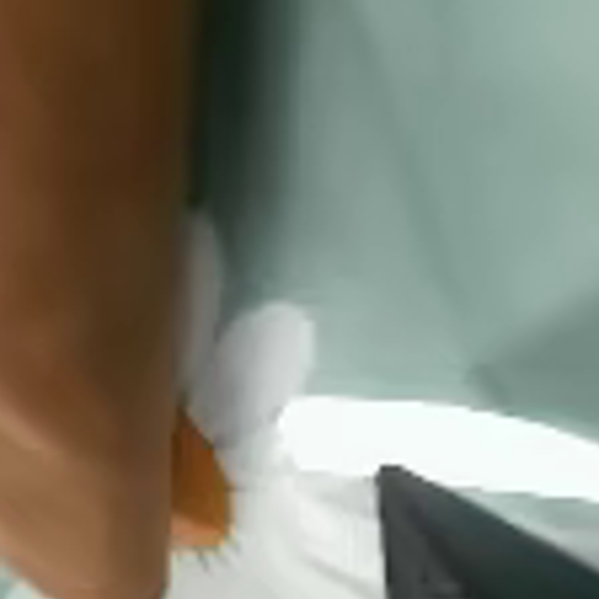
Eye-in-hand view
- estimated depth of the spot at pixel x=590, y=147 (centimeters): 14.2
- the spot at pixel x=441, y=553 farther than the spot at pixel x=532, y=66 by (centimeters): 2.9
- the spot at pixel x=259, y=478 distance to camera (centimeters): 22.2
